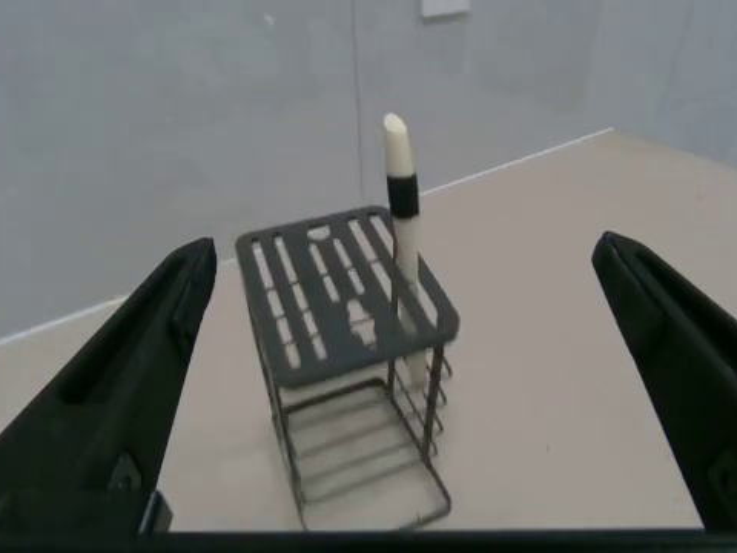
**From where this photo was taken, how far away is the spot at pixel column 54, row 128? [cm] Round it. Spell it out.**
fifty-five centimetres

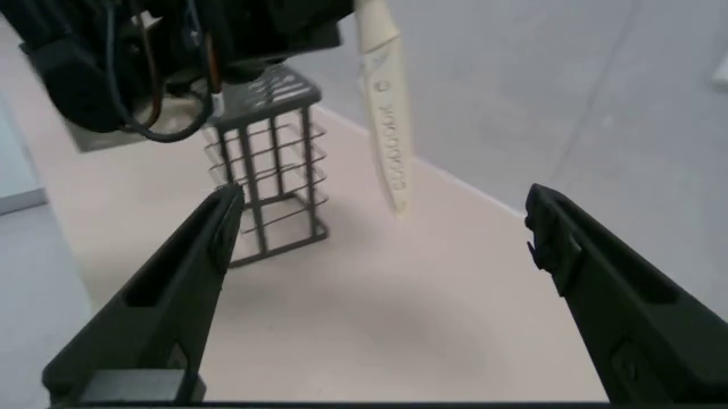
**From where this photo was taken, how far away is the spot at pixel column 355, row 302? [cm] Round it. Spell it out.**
forty-six centimetres

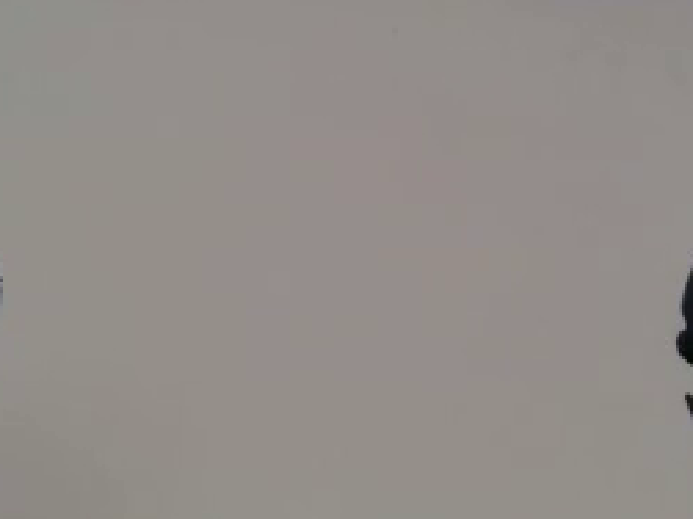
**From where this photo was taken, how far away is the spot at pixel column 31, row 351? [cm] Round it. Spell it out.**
thirty-seven centimetres

